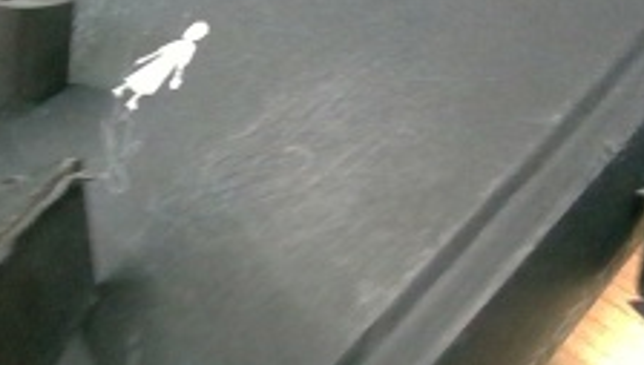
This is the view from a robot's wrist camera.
How far does the camera sit from the surface at <113, 283> (mm)? A rough figure will do. Just the number.
86

From where this photo was taken, how far away is the surface at <205, 176> (mm)? A rough figure will do. Just the number.
92

Guess how far the surface at <231, 136> is from the lens. (Unit: mm) A rough figure will do. Just the number.
95

For this image, determine the depth of the surface at <426, 127>. (Unit: mm) A rough figure will do. Just the number.
86

the surface at <610, 176> further than 200 mm from cam
no

